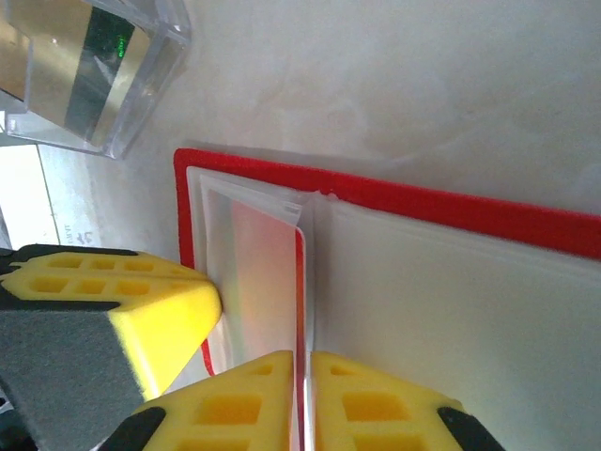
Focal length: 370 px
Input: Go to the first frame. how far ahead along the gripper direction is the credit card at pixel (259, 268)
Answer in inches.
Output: 1.3
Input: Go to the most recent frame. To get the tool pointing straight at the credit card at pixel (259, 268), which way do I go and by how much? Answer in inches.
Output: left: 0.5 / up: 0.4
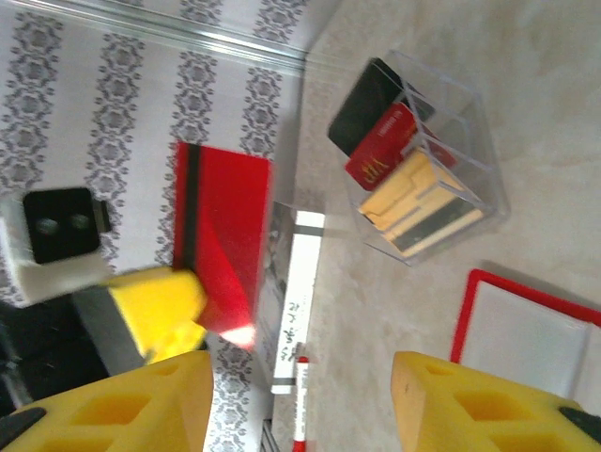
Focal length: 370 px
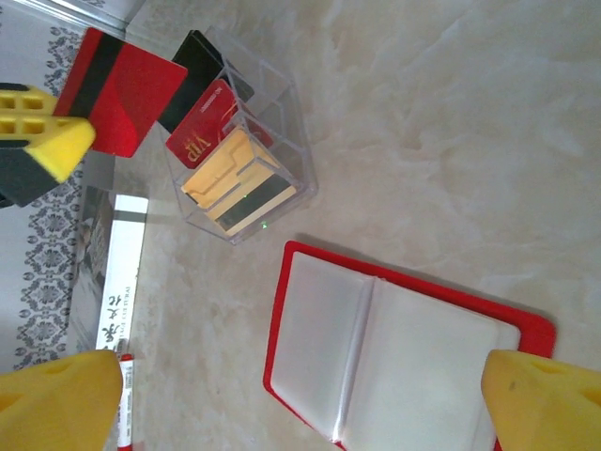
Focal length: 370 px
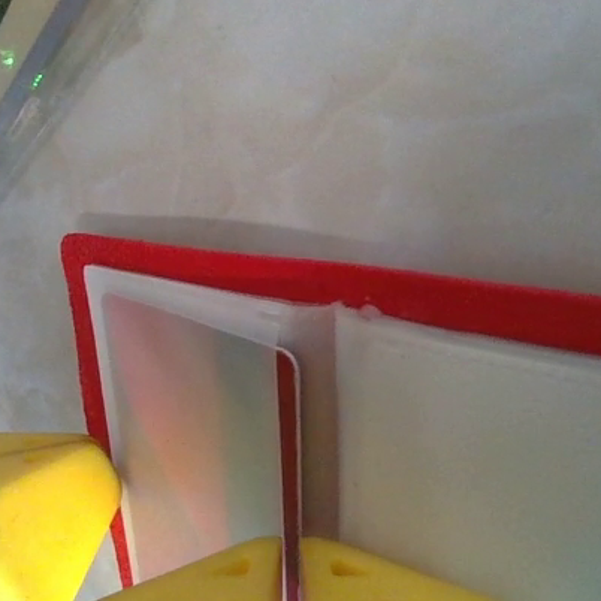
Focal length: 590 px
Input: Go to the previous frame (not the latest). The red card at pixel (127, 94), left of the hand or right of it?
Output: left
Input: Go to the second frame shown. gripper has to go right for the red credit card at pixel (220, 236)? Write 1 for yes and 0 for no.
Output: 0
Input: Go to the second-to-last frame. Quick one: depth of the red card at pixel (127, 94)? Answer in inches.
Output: 8.5
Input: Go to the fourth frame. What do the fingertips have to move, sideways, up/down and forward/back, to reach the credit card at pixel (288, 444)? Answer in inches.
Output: left: 0.0 / up: 0.7 / forward: 0.3
